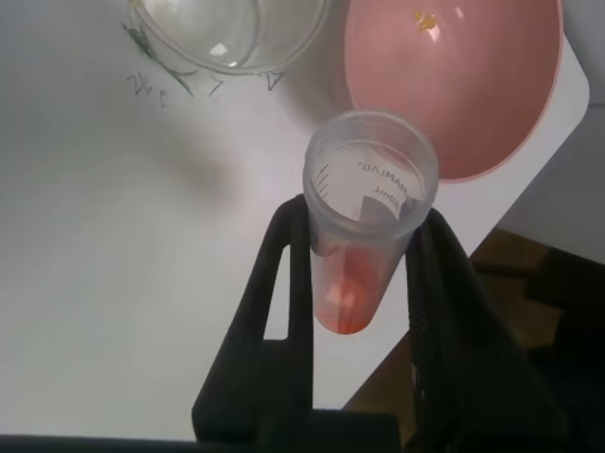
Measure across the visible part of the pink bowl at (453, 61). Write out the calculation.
Real size ≈ 13.0 cm
Edge pixels: (349, 89), (551, 89)
Size in pixels = 551 - 349 = 202 px
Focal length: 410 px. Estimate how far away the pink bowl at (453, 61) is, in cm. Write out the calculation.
Depth = focal length * real size / size in pixels = 410 * 13.0 / 202 = 26.4 cm
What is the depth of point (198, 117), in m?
0.26
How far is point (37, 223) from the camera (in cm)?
24.1
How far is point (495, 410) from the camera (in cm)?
6.8
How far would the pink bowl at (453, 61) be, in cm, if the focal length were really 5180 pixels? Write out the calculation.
Depth = focal length * real size / size in pixels = 5180 * 13.0 / 202 = 333.4 cm
